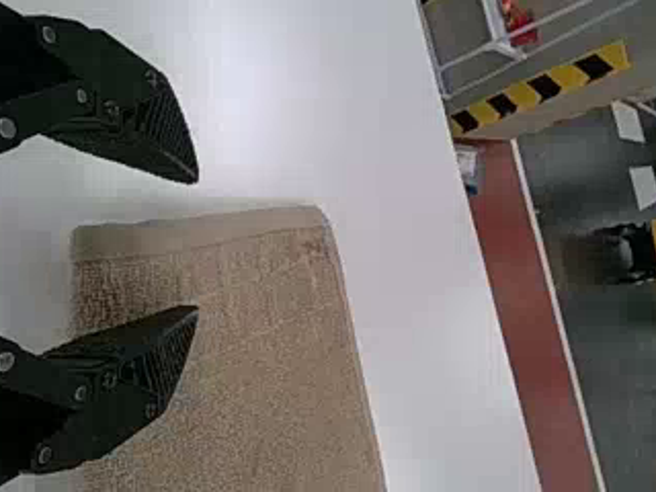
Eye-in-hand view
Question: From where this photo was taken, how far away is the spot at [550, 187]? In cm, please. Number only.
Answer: 309.8

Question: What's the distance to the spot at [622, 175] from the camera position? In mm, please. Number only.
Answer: 5028

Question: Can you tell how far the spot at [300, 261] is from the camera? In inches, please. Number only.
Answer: 11.3

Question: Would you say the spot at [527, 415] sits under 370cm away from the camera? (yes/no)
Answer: Yes

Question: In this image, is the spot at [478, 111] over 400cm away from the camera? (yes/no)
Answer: No

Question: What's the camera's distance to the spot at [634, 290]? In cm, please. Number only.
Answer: 434.2

